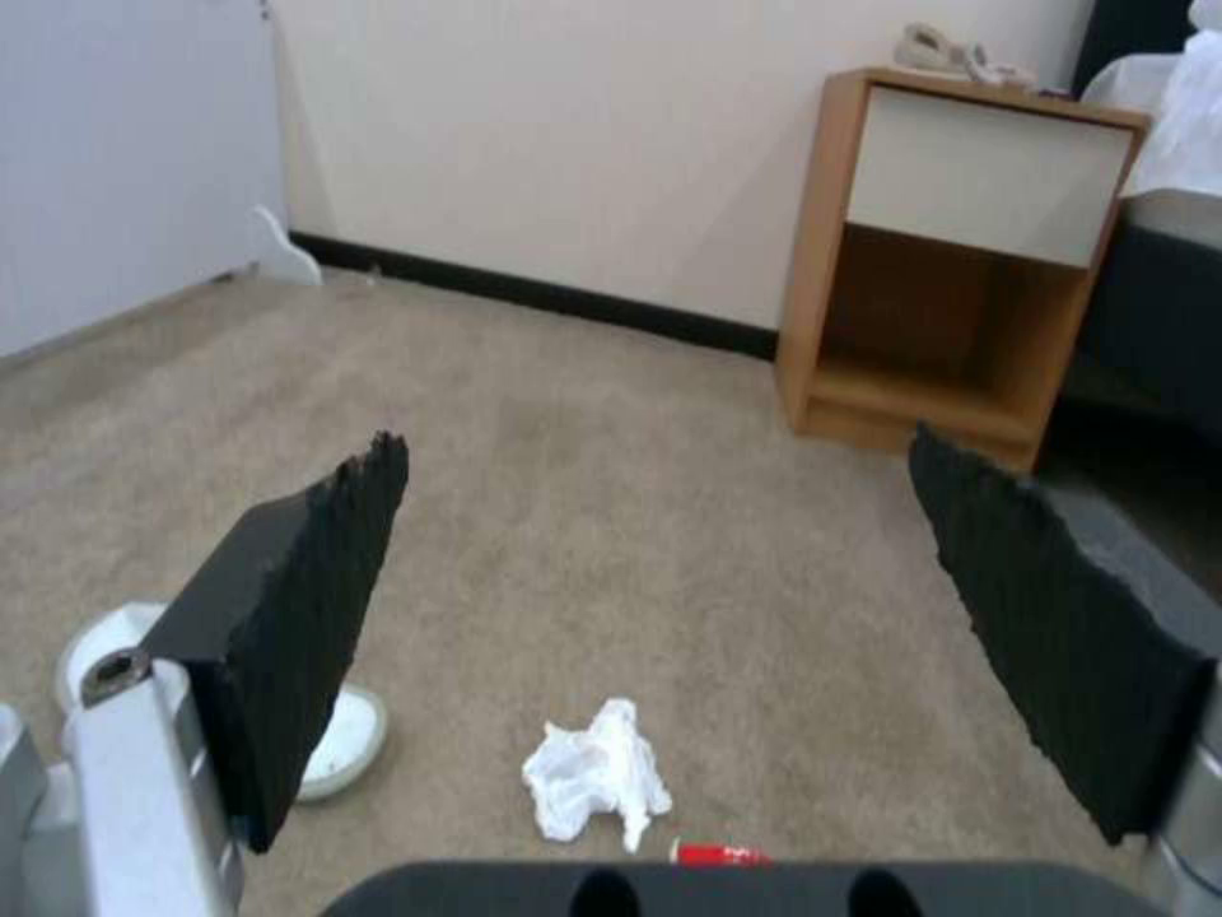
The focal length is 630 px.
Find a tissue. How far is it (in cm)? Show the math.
Pixel: (595, 778)
Edges: (534, 808), (656, 763)
Apparent size = √((656 − 534)² + (808 − 763)²) = 130 px
True size ≈ 9.9 cm
Depth = focal length × true size / apparent size = 630 × 9.9 / 130 = 48.0 cm
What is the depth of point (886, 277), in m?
1.253
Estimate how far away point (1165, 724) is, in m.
0.076
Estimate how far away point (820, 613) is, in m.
0.708
